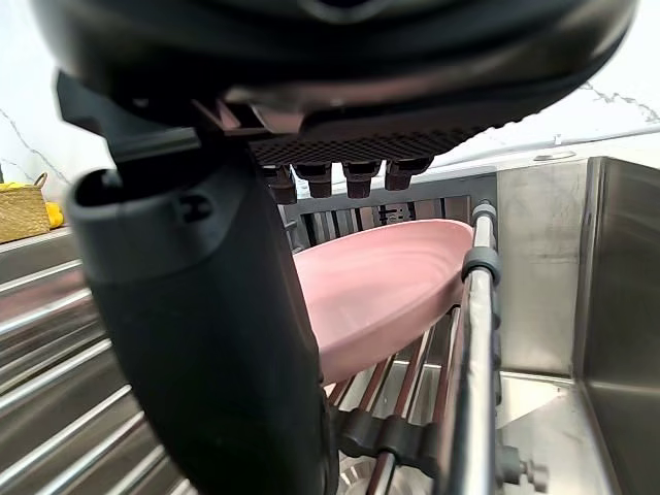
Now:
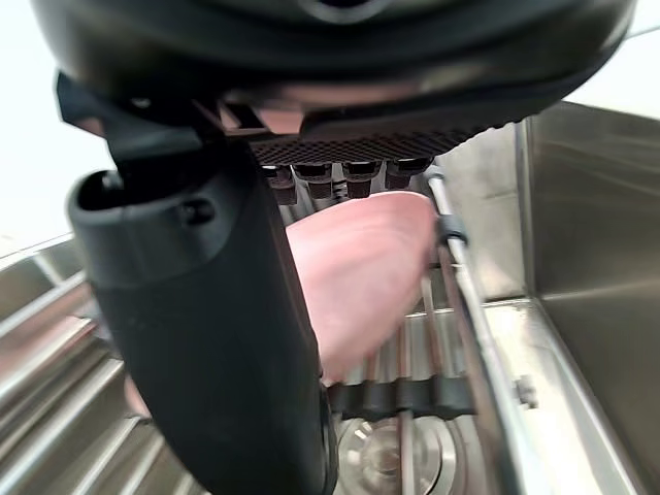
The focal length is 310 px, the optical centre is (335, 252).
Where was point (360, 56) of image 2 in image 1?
on the gripper
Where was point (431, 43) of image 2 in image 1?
on the gripper
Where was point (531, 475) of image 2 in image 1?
out of view
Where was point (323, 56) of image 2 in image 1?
on the gripper
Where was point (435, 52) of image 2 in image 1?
on the gripper
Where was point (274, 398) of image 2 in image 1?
on the gripper
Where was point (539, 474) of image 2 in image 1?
out of view
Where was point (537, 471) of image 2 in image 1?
out of view
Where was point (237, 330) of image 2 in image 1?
on the gripper
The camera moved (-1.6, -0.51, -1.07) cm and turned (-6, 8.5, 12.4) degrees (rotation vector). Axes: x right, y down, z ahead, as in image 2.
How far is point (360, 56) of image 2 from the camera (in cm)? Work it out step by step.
Match in image 1: it moves with the camera, so can't triangulate
Depth by eye ~ 4.2 cm
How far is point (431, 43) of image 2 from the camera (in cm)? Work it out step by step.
Match in image 1: it moves with the camera, so can't triangulate
Depth by eye ~ 4.2 cm
